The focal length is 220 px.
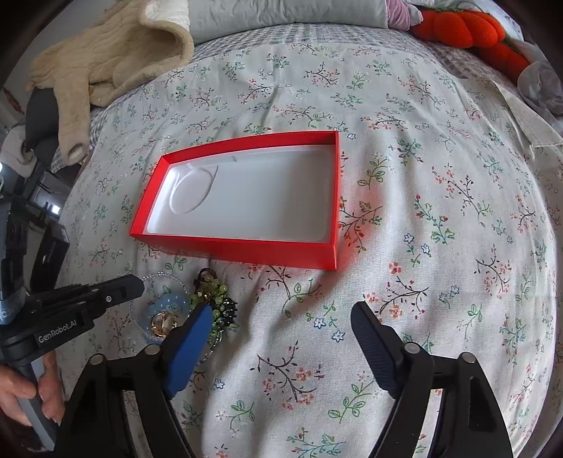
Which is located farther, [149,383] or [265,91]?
[265,91]

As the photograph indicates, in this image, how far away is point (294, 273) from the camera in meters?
0.17

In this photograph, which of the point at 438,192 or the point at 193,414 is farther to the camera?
the point at 438,192

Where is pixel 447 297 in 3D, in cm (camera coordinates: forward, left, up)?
(14.2, -14.0, -4.2)

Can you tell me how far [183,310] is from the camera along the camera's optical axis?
189mm

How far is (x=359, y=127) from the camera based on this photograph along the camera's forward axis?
0.681 ft

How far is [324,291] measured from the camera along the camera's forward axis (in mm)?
162

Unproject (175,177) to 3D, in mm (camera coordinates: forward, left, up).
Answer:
(198, 111, 73)

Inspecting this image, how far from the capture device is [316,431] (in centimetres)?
12.3

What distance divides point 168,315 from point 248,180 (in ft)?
0.50

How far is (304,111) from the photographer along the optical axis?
23.5 centimetres

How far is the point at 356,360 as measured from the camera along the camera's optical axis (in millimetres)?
143

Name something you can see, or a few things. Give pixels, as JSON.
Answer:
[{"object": "beige knitted garment", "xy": [105, 59]}, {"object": "grey pillow", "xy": [281, 13]}, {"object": "gold ring", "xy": [162, 322]}, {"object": "light blue bead bracelet", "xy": [169, 303]}]

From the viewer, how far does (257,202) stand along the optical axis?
15.9 cm

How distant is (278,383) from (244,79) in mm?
419

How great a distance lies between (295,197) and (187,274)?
13.1 cm

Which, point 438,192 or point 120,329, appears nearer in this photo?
point 438,192

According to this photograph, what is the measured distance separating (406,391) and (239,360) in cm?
13.5
